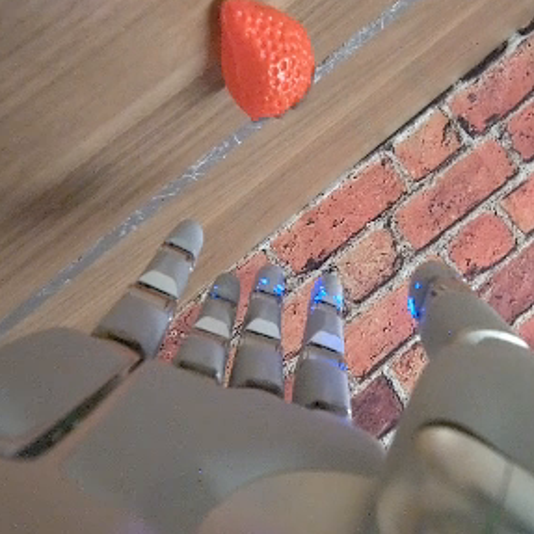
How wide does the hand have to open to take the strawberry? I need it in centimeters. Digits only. 3.9
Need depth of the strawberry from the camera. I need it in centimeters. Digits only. 17.0
